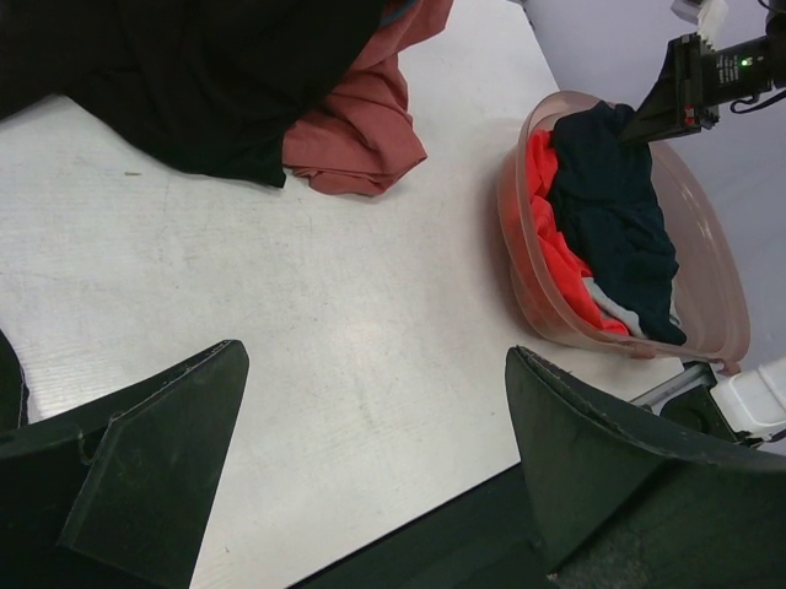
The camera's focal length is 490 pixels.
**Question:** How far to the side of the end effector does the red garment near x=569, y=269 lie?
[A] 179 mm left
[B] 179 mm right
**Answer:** [B] 179 mm right

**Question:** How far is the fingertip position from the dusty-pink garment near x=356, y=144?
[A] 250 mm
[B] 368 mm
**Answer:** [B] 368 mm

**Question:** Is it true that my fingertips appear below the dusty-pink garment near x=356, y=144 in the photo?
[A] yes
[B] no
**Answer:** [A] yes

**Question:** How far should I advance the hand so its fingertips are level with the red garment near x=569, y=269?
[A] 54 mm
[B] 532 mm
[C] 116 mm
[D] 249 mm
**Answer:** [D] 249 mm

